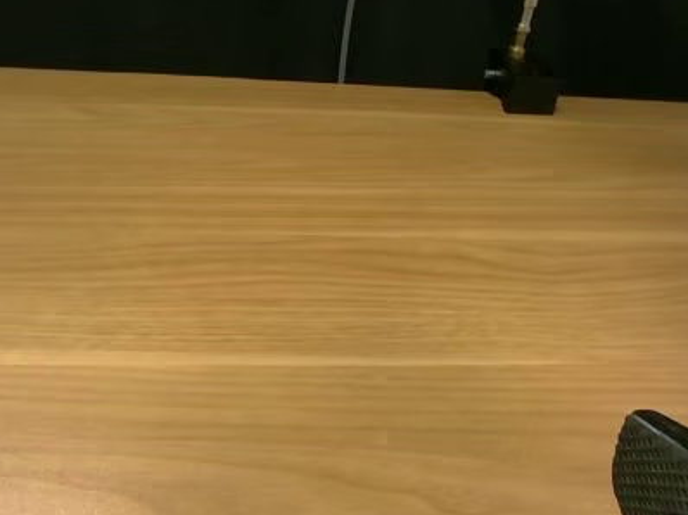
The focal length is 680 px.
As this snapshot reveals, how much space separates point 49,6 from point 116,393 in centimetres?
49.1

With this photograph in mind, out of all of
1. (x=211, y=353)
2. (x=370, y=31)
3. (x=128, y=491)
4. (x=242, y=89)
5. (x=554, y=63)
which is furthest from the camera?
(x=554, y=63)

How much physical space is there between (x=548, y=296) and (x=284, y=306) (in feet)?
0.49

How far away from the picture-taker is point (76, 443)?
0.863 ft

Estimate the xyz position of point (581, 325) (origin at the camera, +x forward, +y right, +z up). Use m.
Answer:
(0.369, 0.123, -0.035)

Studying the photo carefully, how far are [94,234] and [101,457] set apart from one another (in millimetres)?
155

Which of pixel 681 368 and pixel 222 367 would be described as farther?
pixel 681 368

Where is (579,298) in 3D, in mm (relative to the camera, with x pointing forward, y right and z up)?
(389, 129, -22)

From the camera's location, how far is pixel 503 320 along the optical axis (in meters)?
0.36

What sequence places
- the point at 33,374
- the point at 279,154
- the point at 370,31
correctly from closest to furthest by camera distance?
the point at 33,374, the point at 279,154, the point at 370,31

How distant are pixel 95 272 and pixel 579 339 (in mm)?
253

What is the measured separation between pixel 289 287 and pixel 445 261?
96 millimetres

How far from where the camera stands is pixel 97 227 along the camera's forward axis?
381 mm

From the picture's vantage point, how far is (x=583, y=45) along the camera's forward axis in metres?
0.74

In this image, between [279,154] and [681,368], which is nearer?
[681,368]

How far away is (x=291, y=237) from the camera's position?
1.308ft

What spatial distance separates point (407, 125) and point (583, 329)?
9.65 inches

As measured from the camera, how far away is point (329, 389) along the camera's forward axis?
307mm

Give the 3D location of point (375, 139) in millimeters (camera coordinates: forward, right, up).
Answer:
(522, 24, 92)

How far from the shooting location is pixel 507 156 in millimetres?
527

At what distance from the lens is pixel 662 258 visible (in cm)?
43.5

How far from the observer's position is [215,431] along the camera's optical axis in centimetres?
27.8

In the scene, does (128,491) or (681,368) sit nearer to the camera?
(128,491)
